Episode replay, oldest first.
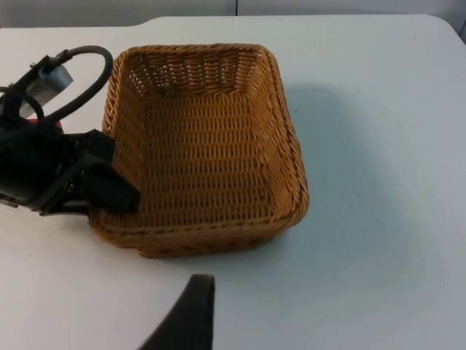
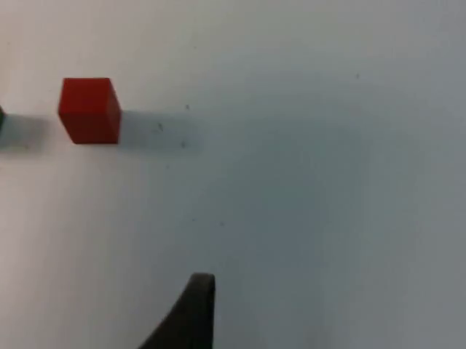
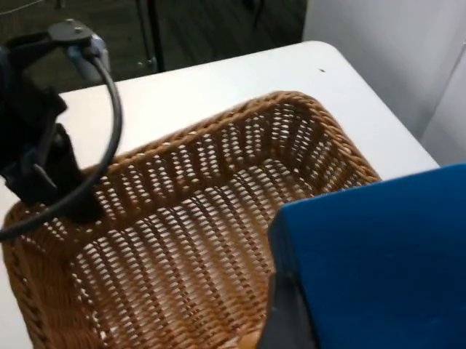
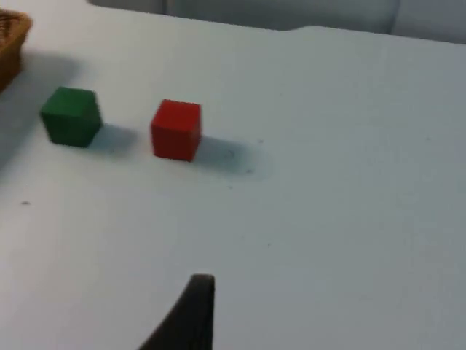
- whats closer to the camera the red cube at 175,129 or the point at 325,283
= point at 325,283
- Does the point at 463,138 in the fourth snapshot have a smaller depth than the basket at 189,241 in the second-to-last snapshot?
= nope
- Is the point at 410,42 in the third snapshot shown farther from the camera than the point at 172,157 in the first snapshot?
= yep
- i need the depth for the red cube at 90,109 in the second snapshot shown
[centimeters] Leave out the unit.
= 45.3
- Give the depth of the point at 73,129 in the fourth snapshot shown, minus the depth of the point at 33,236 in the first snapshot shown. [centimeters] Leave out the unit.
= 8.0
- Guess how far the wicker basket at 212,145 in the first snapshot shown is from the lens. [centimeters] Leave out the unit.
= 53.9
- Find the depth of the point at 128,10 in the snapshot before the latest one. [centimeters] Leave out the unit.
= 204.3
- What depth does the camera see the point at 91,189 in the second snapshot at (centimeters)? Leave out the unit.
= 46.3
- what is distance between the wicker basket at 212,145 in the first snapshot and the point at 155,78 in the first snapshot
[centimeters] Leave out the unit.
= 12.4
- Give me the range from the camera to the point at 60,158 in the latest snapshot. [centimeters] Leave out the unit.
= 54.3
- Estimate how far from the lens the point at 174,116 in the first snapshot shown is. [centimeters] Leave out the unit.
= 57.2
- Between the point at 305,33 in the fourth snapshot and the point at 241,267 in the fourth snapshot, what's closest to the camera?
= point at 241,267 in the fourth snapshot
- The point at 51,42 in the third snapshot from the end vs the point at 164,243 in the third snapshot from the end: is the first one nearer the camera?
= nope
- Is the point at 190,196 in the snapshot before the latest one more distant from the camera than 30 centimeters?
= yep
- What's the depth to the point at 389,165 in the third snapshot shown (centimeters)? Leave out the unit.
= 63.7
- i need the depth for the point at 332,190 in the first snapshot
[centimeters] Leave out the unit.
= 50.7
